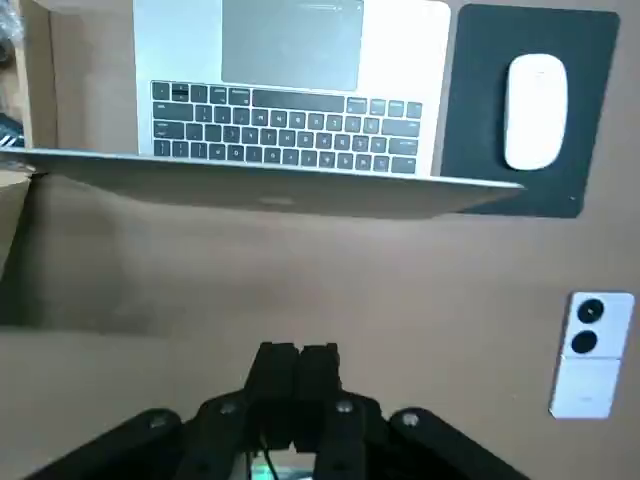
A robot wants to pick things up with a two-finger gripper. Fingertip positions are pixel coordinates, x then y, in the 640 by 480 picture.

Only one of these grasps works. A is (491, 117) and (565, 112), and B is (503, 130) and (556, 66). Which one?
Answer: A

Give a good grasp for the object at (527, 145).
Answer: [[485, 129], [570, 119]]

